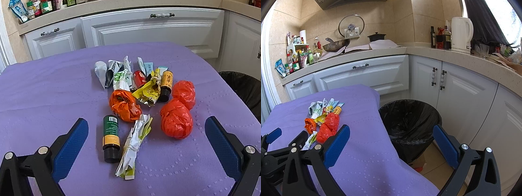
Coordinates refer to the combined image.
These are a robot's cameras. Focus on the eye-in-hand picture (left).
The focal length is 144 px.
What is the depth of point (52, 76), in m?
0.352
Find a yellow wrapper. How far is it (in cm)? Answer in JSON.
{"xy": [147, 92], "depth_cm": 24.5}
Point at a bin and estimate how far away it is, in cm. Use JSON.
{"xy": [254, 95], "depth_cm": 40.6}
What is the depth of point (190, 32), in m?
0.725
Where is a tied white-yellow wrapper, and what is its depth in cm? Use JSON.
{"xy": [136, 144], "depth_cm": 17.0}
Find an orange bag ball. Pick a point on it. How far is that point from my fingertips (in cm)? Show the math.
Where the fingertips would meet: at (145, 117), depth: about 13.1 cm
Orange bag ball: at (124, 105), depth: about 21.5 cm
Ahead = object depth - fingertip depth = 21.5 - 13.1 = 8.4 cm
Right of the fingertips: about -3.3 cm
Down from the fingertips: about 0.4 cm
Straight-line distance = sqrt(ahead^2 + right^2 + down^2) = sqrt(8.4^2 + (-3.3)^2 + 0.4^2) = 9.0 cm
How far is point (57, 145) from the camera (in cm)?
7.1
